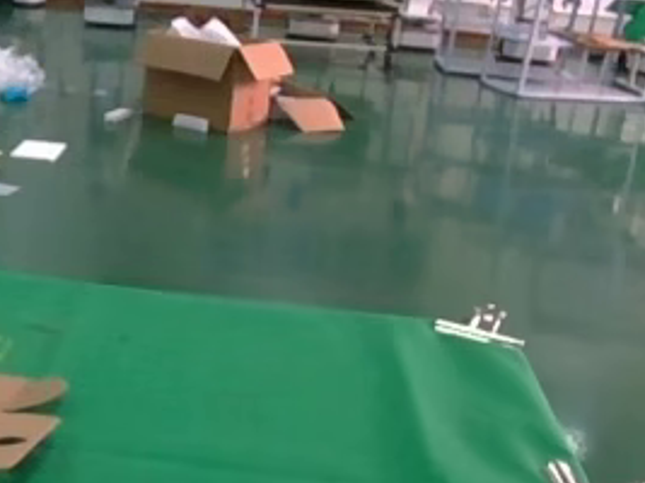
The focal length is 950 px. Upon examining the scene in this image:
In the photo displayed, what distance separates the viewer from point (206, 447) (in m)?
0.632

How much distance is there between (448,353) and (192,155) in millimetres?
3487

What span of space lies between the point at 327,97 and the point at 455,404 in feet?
14.624

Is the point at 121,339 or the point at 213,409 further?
the point at 121,339

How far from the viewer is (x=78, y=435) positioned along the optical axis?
2.034 ft

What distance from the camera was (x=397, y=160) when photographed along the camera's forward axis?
176.61 inches

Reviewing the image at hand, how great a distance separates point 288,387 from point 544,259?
2905 mm

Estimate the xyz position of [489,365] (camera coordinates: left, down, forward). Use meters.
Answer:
(-0.132, 0.101, 0.806)

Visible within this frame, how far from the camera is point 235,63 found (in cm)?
430.6

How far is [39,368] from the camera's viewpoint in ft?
2.283

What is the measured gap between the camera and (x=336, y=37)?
6.968m

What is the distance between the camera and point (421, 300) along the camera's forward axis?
301.0 cm

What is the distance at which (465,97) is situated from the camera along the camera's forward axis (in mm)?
5907

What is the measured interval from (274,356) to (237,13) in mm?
6425

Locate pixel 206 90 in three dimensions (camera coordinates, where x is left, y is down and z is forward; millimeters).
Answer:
(543, -702, 4376)

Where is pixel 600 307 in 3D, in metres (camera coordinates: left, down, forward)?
(-0.857, 0.208, 3.154)

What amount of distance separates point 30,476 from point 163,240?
104.41 inches

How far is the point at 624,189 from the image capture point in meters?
4.508

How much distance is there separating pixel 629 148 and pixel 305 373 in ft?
15.475
